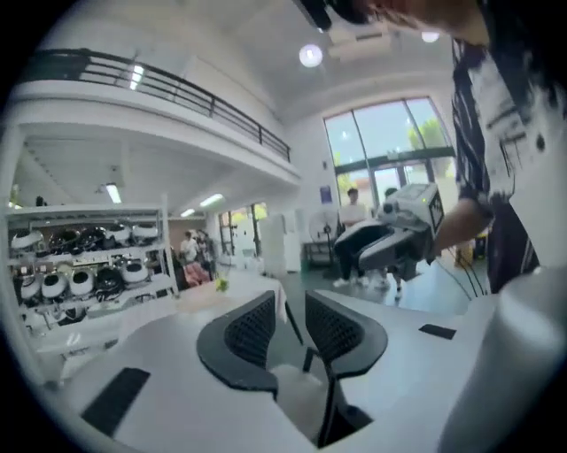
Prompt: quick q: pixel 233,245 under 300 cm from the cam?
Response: No

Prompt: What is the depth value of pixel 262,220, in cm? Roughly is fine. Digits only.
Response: 440

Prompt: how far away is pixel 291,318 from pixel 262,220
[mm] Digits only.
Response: 3541

